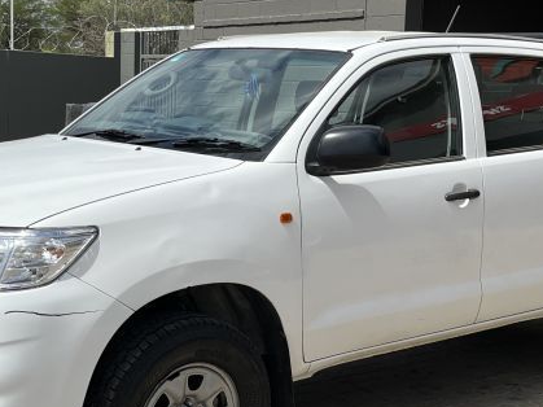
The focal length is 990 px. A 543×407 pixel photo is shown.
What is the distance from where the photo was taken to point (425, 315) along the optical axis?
184 inches

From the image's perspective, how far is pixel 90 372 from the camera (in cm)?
353

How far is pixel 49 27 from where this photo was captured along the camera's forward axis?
43.6 metres

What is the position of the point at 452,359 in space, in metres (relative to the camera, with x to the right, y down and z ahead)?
(1.18, 1.01, 6.40)

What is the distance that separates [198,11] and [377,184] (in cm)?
1201

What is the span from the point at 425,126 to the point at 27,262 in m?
2.14

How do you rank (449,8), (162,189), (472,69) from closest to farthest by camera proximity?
(162,189) → (472,69) → (449,8)

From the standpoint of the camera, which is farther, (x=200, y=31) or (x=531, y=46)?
(x=200, y=31)

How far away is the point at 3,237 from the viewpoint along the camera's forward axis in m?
3.48

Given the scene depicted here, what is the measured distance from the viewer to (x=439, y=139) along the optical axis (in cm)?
482

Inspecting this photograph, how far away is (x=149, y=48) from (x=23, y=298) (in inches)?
646

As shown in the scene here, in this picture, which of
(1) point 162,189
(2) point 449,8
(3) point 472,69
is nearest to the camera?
(1) point 162,189

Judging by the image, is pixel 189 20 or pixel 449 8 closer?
pixel 449 8

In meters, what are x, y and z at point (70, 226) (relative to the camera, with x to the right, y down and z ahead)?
(-0.71, 0.08, 3.52)

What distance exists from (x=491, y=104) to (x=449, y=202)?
69 cm

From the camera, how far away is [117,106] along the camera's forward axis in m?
5.24

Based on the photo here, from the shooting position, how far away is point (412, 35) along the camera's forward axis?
4949 millimetres

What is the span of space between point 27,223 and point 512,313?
2.73 m

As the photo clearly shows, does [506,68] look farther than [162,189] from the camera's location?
Yes

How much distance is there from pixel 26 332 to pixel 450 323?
2.23m

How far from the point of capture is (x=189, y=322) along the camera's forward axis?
381 cm

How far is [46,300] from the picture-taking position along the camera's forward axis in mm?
3433

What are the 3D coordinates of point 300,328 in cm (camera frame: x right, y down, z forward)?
(12, 53, 418)
